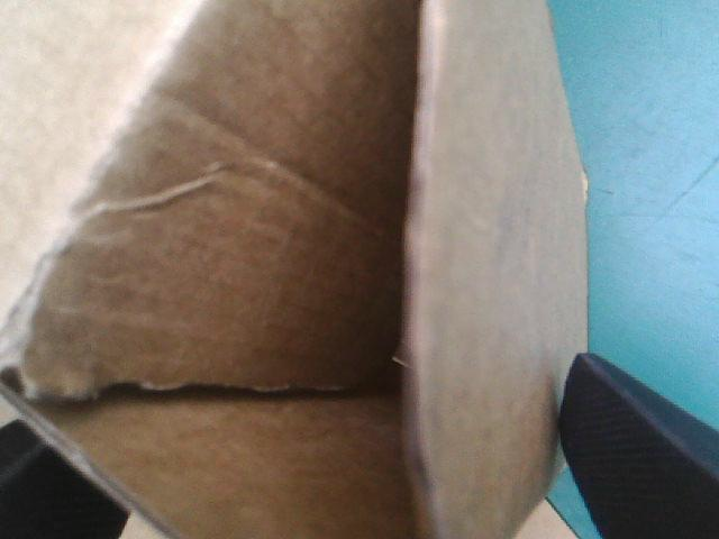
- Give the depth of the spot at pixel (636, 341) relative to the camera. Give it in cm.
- 20.2 cm
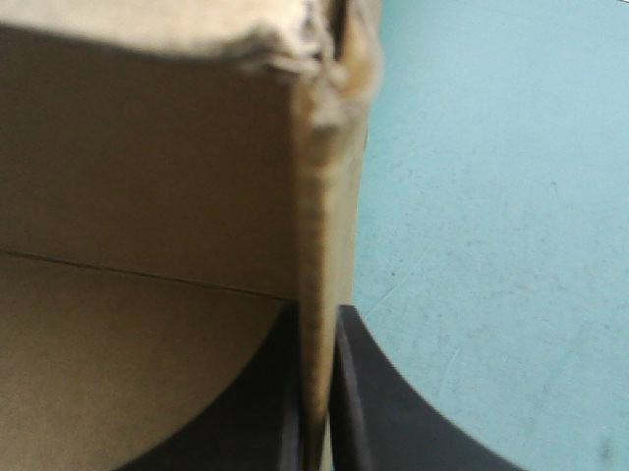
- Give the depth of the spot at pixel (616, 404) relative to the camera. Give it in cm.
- 22.6 cm
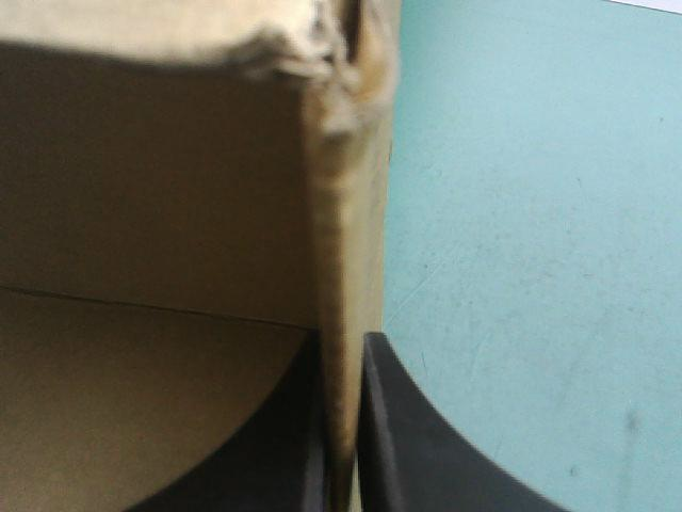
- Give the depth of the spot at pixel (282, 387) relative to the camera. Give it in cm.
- 9.2 cm
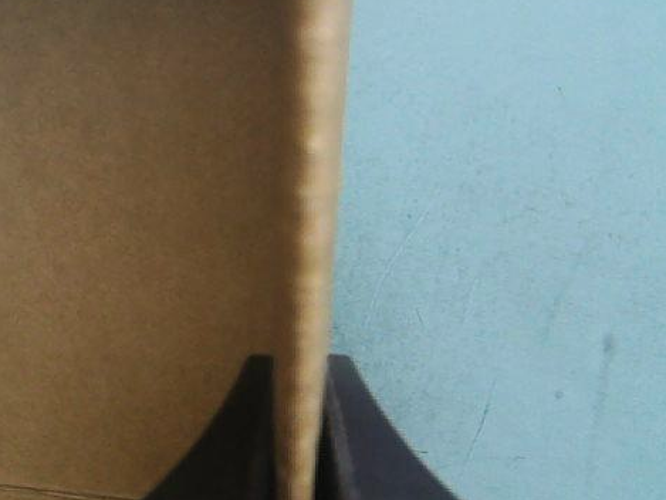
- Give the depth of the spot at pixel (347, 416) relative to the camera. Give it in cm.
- 9.9 cm
